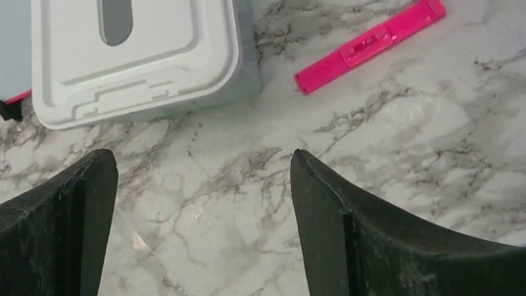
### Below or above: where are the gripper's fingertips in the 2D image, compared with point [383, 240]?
In the 2D image, the gripper's fingertips are above point [383, 240].

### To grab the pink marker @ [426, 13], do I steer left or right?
For the pink marker @ [426, 13], it's right.

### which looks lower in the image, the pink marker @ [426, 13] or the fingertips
In the image, the fingertips appear lower than the pink marker @ [426, 13].

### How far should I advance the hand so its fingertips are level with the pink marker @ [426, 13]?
Estimated 9.9 inches.

